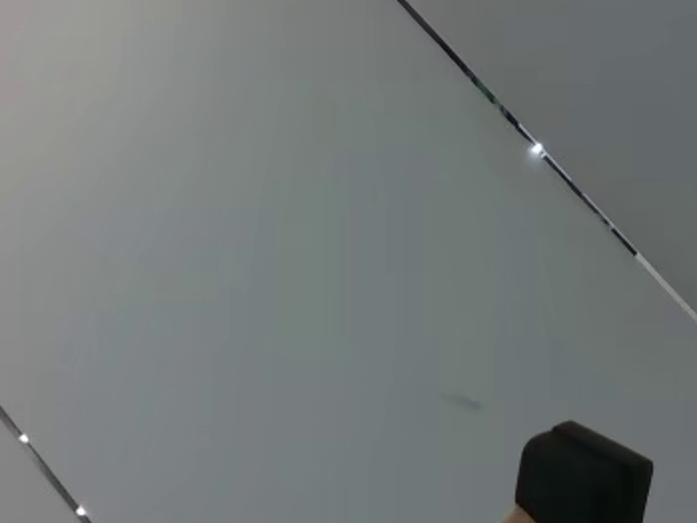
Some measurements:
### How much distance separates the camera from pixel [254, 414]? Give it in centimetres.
Around 77.5 cm.

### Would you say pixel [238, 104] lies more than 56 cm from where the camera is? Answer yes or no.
yes

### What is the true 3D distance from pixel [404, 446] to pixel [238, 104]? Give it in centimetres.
~26.6 cm

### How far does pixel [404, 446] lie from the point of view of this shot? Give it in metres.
Pixel [404, 446] sits about 0.767 m away.

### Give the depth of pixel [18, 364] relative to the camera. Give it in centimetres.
The camera is 78.8 cm from pixel [18, 364].

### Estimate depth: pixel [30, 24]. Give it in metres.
Looks like 0.876 m.

